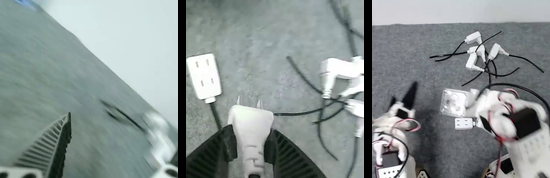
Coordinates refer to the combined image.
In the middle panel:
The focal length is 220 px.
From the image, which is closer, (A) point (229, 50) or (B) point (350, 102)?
(A) point (229, 50)

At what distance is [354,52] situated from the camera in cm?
38.5

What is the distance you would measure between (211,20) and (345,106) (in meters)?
0.238

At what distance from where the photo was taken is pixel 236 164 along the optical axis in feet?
0.982

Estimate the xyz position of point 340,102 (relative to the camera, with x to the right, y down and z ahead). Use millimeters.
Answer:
(106, 23, 372)

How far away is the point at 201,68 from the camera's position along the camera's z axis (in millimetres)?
252

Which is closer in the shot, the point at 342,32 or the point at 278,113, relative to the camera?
the point at 278,113

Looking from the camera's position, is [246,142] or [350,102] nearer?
[246,142]

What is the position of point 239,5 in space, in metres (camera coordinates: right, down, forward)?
(-0.045, -0.104, 0.286)

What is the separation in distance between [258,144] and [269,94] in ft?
0.638

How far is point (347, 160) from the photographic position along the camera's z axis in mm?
395

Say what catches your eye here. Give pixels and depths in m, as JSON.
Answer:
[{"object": "white two-prong plug", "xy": [250, 129], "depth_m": 0.126}, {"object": "white outlet block", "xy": [203, 77], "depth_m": 0.254}]

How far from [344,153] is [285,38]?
0.725 feet

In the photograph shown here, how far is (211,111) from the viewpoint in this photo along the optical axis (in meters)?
0.278

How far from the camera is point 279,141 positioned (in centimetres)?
12.0

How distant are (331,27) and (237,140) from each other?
11.27 inches

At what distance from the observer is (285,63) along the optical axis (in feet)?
1.059

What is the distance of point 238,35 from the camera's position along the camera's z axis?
0.288 meters
